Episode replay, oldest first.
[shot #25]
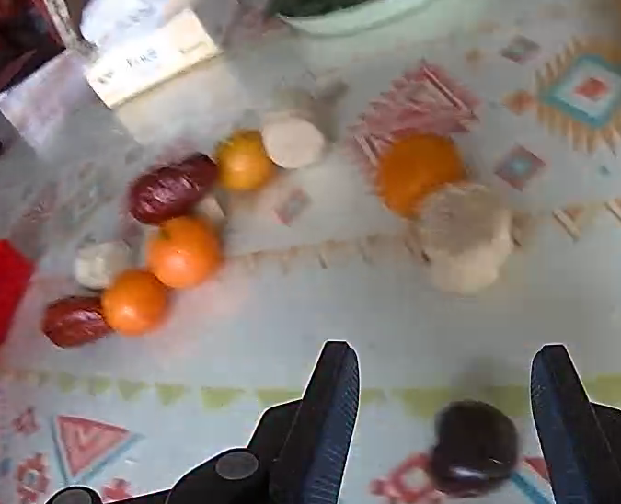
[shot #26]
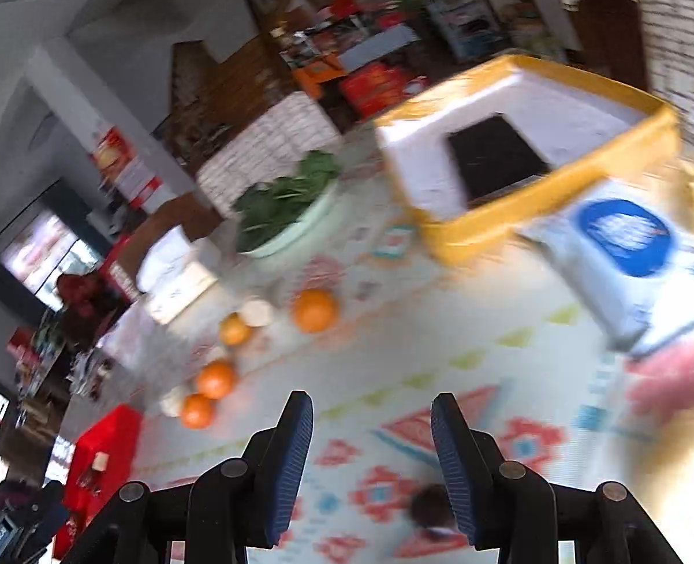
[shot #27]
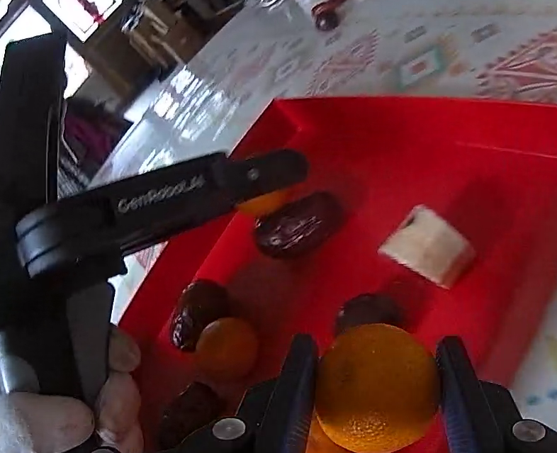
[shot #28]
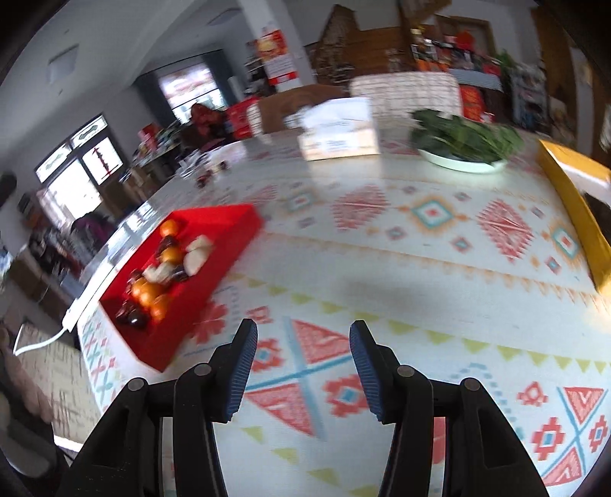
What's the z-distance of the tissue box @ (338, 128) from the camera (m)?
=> approx. 0.366 m
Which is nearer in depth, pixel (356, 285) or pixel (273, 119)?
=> pixel (356, 285)
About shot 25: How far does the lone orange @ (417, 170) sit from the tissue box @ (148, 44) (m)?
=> approx. 0.352 m
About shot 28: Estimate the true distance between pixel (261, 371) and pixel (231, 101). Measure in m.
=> approx. 7.122 m
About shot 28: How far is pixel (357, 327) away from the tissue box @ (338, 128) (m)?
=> approx. 0.377 m
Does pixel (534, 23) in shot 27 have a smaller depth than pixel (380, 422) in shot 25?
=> no
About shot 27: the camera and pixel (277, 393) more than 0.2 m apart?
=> no
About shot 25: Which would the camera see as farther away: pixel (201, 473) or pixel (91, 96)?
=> pixel (91, 96)
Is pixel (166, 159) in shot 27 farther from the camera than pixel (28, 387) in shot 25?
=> yes
